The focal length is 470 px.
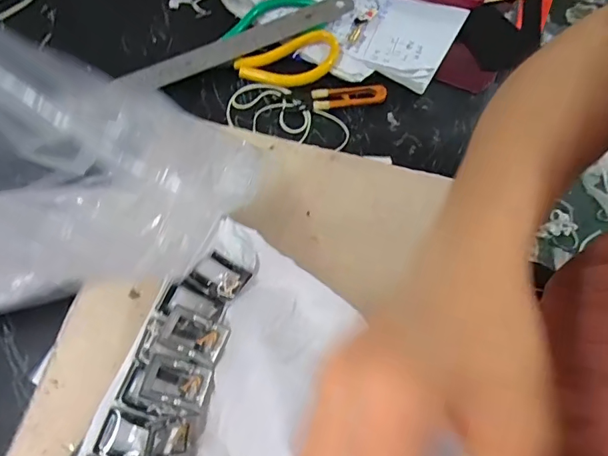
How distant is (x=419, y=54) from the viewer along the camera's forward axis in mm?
486

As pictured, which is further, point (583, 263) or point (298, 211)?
point (298, 211)

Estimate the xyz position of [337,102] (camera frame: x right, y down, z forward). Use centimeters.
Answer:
(3.3, -12.4, 46.5)

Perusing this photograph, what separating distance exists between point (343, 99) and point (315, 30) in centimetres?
7.8

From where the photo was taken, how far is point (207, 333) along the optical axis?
0.324 m

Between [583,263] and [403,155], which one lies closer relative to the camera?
[583,263]

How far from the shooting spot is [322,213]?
0.386 m

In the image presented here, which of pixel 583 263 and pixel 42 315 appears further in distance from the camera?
pixel 42 315

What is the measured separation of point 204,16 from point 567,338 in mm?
462

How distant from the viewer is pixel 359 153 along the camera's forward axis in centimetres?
44.3

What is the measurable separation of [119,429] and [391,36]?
0.435 meters

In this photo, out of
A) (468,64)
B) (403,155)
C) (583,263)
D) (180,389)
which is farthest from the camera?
(468,64)

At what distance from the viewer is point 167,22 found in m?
0.500

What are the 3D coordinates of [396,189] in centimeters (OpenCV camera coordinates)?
(7.7, -3.2, 39.3)

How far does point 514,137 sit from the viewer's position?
0.804 ft

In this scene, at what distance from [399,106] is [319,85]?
0.267ft

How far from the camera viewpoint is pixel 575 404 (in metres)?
0.229

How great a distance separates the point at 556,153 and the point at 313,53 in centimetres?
31.1

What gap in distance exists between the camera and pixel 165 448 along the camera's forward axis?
29.6 cm

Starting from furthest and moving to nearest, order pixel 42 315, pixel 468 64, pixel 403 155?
pixel 468 64 → pixel 403 155 → pixel 42 315

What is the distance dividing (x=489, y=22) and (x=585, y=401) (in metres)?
0.438

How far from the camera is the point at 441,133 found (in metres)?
0.453

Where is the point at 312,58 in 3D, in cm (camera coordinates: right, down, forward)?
(0.8, -17.3, 48.1)
